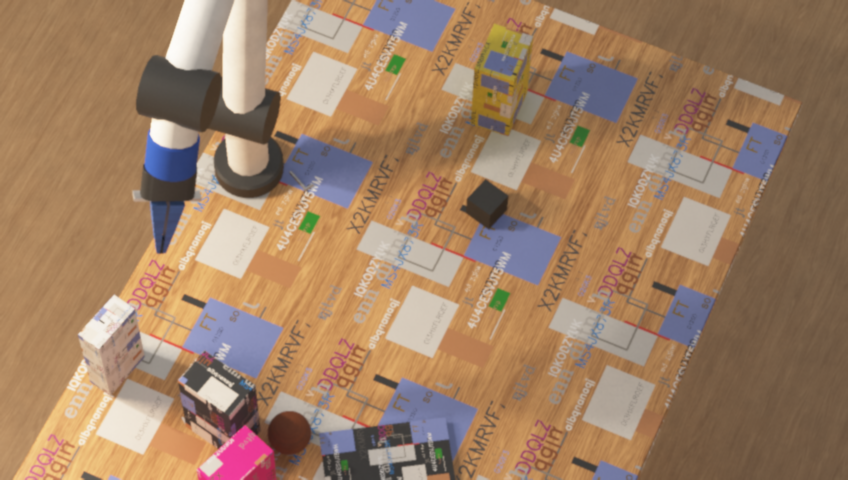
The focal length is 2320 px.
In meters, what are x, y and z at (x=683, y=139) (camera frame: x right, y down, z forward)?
(0.428, -0.166, 3.816)

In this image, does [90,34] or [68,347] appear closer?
[68,347]

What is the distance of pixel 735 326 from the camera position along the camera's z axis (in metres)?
4.541

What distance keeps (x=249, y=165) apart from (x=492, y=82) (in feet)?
1.344

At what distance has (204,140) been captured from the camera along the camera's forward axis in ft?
15.500

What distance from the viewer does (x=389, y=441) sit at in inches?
139.10

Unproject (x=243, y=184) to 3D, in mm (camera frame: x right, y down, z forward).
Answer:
(-290, -89, 3719)

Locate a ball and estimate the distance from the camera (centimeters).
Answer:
[289, 432], 348.0 centimeters

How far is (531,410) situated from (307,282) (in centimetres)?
41.4

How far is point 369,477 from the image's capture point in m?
3.504

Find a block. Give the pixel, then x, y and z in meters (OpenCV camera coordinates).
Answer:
(487, 204), at (0.101, -0.057, 3.695)

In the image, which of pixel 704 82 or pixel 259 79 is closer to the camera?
pixel 259 79

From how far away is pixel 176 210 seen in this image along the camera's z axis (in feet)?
10.789

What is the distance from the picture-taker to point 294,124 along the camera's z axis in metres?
3.816

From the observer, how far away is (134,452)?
11.578ft

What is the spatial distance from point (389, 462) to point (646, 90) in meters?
0.801

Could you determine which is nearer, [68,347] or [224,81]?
[224,81]

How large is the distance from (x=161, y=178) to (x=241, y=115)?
0.368m

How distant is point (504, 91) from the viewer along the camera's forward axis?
12.135ft
